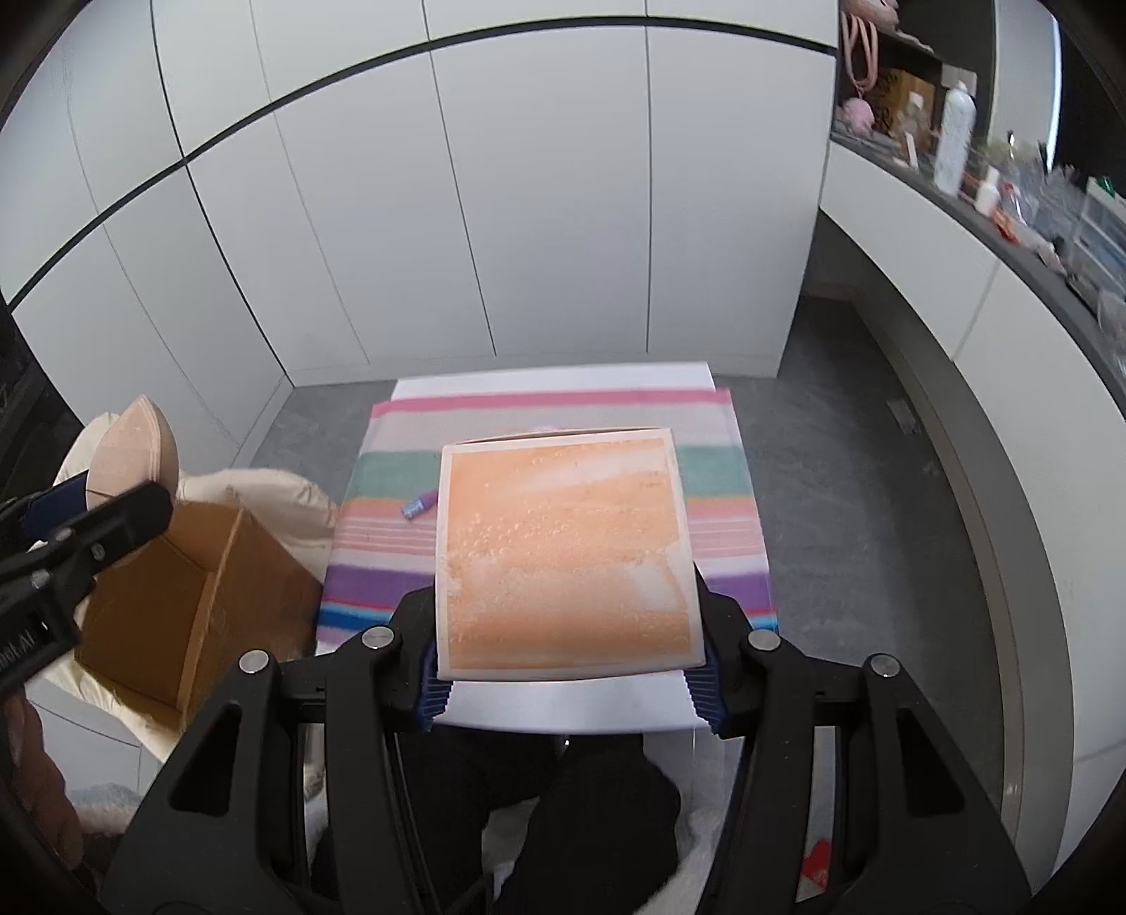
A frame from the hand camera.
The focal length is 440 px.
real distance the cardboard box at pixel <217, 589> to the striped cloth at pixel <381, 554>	235 mm
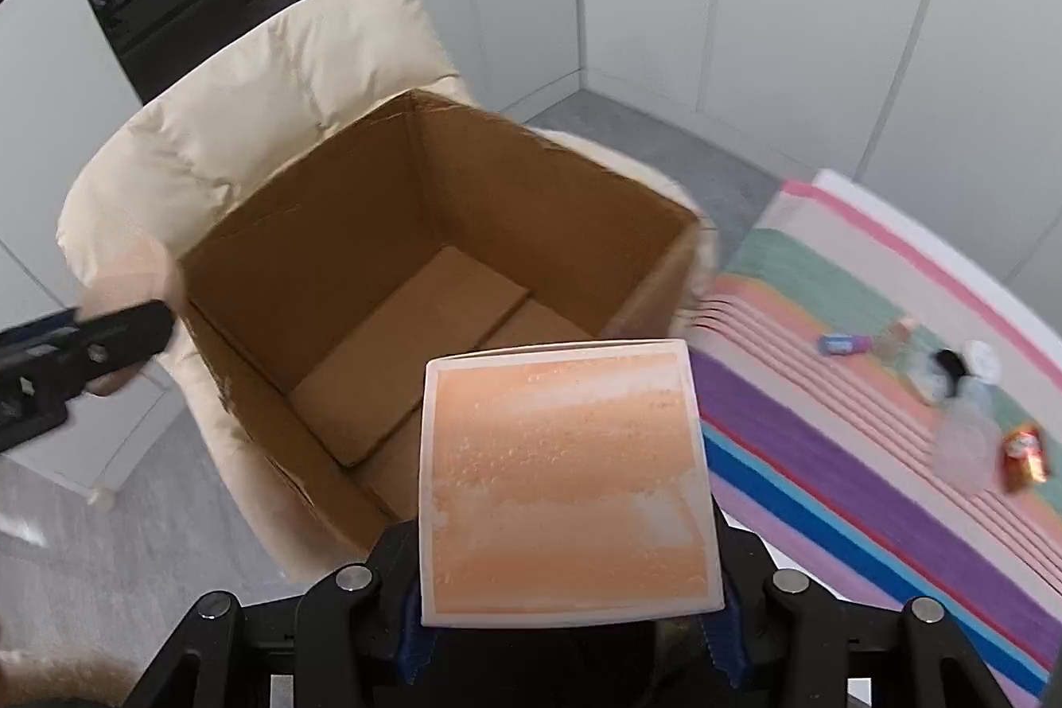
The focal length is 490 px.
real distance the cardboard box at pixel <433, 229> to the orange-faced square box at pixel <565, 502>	502 mm
